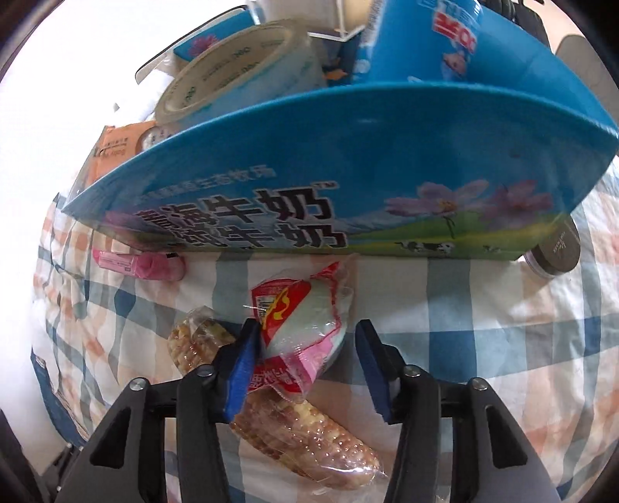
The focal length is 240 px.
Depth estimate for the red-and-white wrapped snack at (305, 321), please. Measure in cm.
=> 10.1 cm
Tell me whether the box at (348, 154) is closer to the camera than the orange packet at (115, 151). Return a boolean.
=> true
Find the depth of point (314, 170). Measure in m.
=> 0.067 m
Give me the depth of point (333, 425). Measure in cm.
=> 10.5 cm
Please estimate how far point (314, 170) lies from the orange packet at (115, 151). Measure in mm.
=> 148 mm
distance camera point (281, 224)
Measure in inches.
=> 4.3 in
